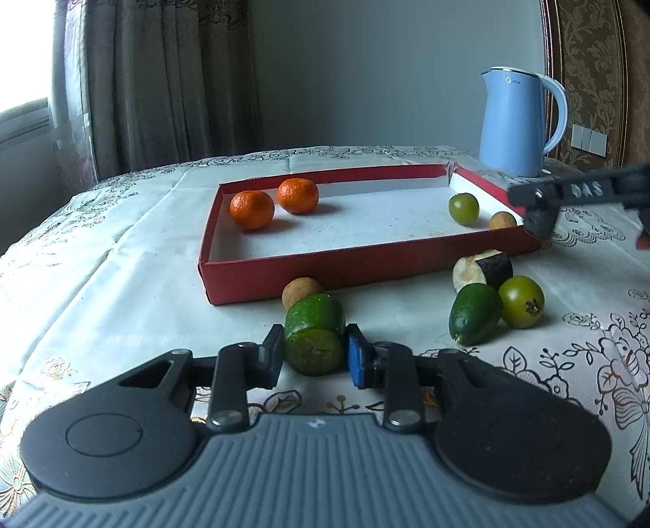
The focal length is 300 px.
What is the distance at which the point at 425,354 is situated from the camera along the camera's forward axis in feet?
0.51

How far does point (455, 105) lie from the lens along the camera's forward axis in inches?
39.47

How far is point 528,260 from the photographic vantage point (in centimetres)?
23.6

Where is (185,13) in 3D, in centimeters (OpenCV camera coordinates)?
(-44.0, -81.8, 68.7)

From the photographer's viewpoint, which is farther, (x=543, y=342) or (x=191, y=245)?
(x=191, y=245)

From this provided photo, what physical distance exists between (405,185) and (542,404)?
365 millimetres

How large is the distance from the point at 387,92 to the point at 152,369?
126.8 centimetres

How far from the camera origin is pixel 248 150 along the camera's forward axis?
52.09 inches

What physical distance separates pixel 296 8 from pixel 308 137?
621 millimetres

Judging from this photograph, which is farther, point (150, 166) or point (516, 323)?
point (150, 166)

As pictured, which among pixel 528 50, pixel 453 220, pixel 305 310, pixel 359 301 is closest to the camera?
pixel 305 310

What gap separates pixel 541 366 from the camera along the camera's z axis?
0.13m

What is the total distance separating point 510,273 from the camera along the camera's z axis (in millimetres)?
181

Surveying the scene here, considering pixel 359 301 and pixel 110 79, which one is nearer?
pixel 359 301

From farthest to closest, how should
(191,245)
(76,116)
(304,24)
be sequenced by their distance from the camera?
(304,24) > (76,116) > (191,245)

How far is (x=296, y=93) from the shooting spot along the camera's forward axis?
118.0 centimetres

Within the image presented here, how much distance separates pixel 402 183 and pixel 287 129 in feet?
3.42

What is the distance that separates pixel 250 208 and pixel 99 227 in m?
0.25

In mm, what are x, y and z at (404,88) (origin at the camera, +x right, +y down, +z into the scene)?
(347, -685, 1047)

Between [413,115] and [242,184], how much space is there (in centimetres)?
101.6

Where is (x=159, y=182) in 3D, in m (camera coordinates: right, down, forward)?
(-0.296, -0.144, 0.502)

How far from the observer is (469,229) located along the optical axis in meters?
0.29

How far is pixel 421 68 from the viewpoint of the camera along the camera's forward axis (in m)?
0.98
